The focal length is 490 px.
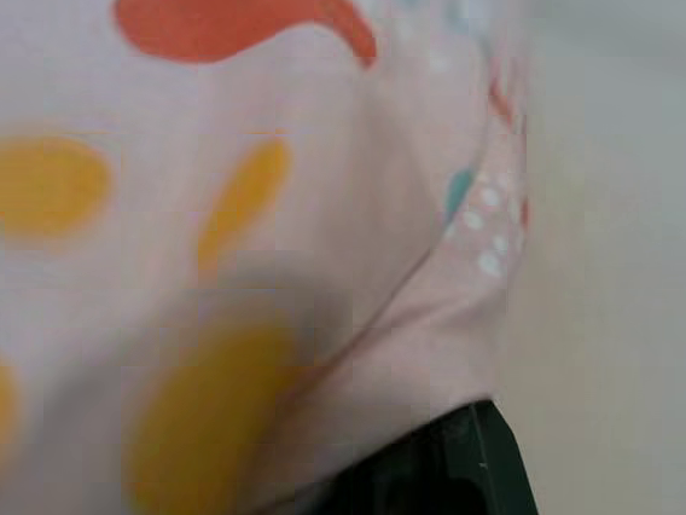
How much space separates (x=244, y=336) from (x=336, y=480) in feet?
0.089

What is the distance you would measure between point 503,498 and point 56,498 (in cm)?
7.3

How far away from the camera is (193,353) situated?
0.271 feet

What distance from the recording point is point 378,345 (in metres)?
0.078

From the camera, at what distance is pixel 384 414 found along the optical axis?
2.79 inches

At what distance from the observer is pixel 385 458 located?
6.8cm

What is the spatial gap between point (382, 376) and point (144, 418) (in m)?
0.040

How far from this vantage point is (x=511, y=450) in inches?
2.70

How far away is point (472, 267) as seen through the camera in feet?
0.301

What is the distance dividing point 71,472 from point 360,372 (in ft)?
0.229

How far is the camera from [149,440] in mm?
77

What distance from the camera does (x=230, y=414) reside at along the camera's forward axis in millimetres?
74

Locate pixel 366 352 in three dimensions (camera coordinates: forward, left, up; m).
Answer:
(0.078, -0.004, -0.015)

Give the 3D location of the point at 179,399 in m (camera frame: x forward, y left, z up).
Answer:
(0.079, 0.026, -0.023)

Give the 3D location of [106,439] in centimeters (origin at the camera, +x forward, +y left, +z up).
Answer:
(8.5, 4.1, -3.2)

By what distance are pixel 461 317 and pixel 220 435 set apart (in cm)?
4.3

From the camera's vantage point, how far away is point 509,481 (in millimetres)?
65
